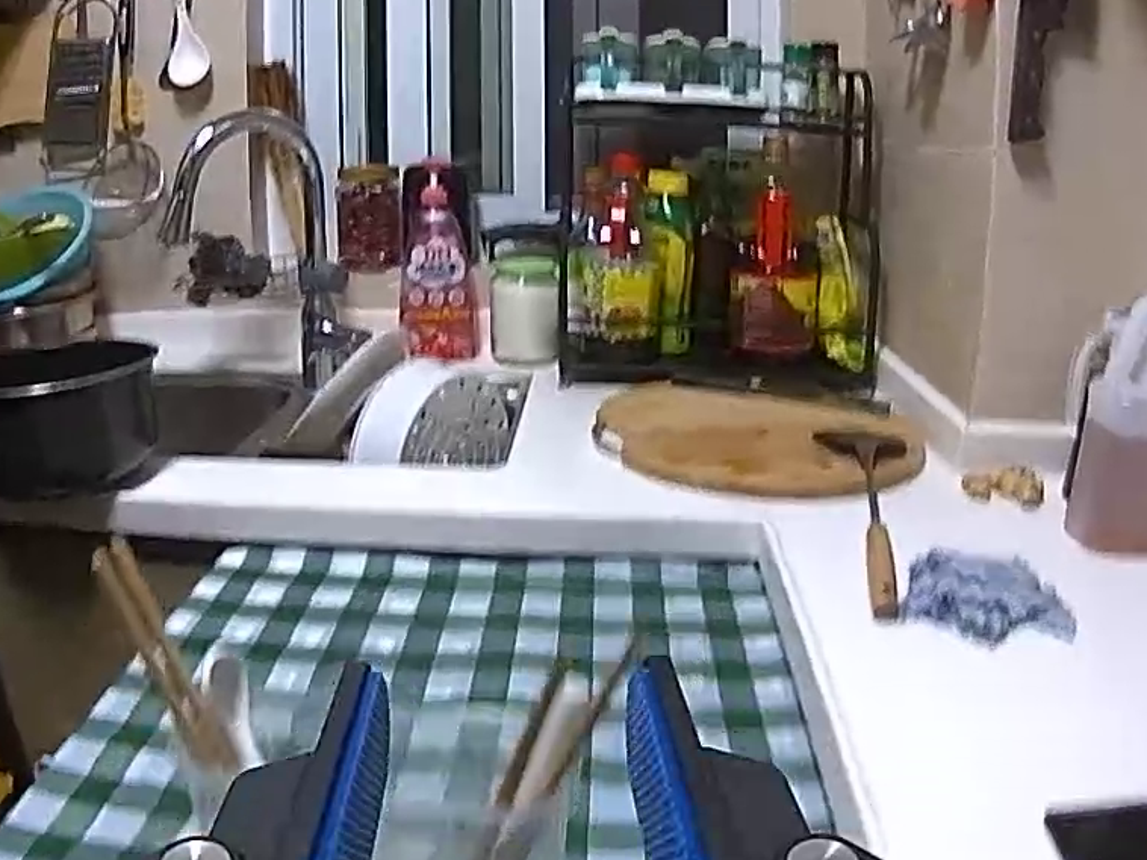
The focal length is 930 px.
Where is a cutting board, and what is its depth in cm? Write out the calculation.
Position in the image: (718, 439)
Edges: (594, 425), (922, 466)
Apparent size = sqrt((922 - 594)^2 + (466 - 425)^2) = 331 px
Actual size: about 34.4 cm
Distance = focal length * actual size / apparent size = 930 * 34.4 / 331 = 96.7 cm
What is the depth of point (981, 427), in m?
0.83
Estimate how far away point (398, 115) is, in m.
1.37
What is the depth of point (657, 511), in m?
0.80
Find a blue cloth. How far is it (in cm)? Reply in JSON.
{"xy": [987, 597], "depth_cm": 58.1}
